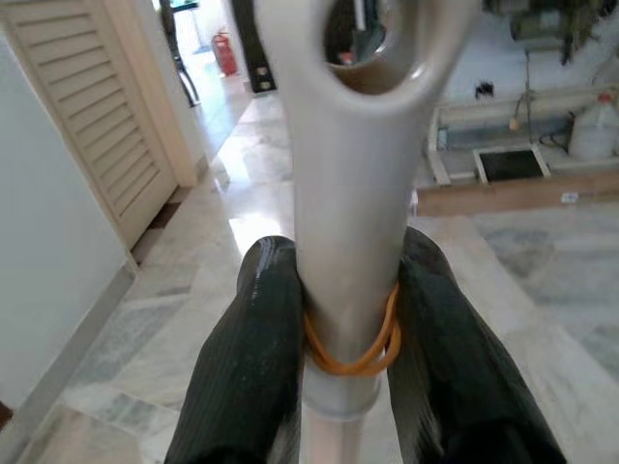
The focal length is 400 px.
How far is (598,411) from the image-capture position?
32.32 inches

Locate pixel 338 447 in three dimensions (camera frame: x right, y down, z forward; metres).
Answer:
(0.008, 0.064, 0.117)

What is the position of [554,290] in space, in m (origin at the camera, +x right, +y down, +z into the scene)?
(0.657, 0.162, 1.069)

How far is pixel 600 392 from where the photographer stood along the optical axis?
0.846m

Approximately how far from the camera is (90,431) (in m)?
0.947

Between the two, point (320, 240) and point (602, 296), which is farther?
point (602, 296)

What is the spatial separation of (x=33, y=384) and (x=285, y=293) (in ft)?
3.921

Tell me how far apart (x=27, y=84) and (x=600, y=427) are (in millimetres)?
1568

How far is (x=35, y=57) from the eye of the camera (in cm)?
121.8

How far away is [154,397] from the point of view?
994 millimetres

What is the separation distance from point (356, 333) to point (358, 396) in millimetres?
28

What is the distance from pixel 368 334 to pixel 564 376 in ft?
3.348

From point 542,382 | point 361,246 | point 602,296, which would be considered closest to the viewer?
point 361,246

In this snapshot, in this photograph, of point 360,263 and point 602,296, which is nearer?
point 360,263

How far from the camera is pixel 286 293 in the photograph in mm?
71

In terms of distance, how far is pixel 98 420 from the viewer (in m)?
0.968

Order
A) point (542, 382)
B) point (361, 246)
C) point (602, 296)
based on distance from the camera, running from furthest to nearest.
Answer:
1. point (602, 296)
2. point (542, 382)
3. point (361, 246)

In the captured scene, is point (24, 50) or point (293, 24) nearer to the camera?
point (293, 24)

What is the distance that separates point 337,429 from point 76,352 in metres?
1.251

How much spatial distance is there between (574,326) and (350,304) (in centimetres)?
112.3

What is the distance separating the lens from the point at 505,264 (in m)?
1.183

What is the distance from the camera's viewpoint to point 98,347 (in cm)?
116.9

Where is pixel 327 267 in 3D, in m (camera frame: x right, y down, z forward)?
(0.003, 0.006, 0.071)
